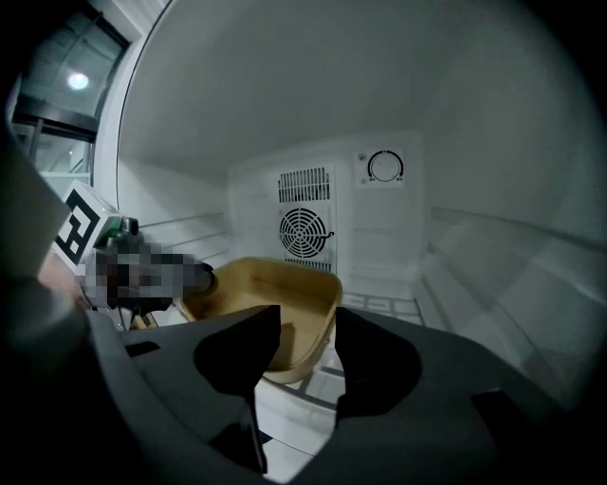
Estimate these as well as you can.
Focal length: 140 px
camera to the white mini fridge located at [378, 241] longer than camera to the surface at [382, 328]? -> Yes
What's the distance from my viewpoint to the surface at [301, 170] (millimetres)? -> Approx. 209 millimetres
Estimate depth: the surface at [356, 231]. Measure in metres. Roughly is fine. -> Approx. 0.20 metres
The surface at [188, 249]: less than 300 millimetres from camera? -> Yes
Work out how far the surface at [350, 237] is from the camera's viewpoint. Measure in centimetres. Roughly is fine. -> Approx. 20 centimetres
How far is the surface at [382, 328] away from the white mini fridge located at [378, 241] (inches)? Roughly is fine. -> Approx. 6 inches
